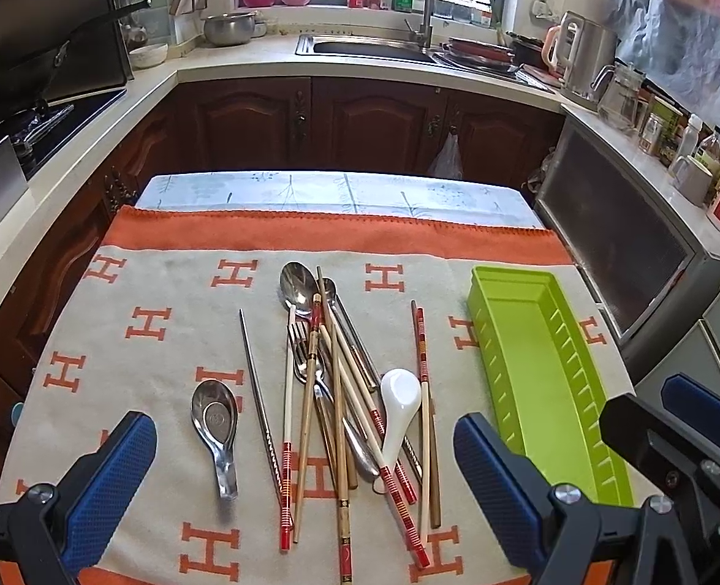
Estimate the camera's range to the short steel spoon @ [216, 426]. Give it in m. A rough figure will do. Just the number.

0.28

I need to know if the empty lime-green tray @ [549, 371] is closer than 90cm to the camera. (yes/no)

yes

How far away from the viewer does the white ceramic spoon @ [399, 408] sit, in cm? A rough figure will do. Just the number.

30

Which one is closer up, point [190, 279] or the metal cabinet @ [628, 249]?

point [190, 279]

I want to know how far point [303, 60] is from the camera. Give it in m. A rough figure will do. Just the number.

0.76

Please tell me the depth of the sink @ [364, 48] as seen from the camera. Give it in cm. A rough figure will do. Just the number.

98

